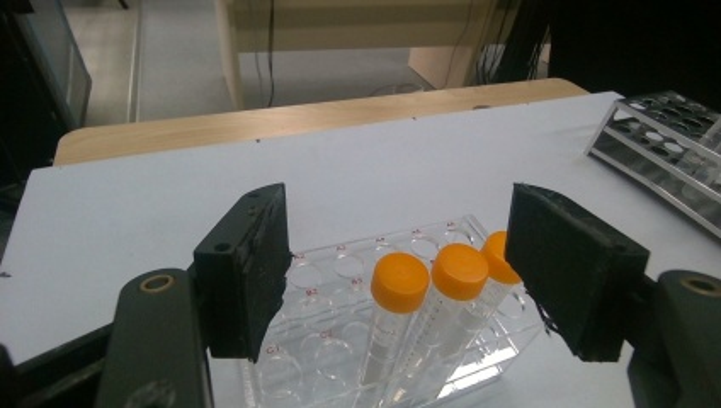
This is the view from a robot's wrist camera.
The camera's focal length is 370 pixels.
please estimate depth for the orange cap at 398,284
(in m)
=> I'd estimate 0.133 m.
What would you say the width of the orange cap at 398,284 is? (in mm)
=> I'd estimate 20 mm.
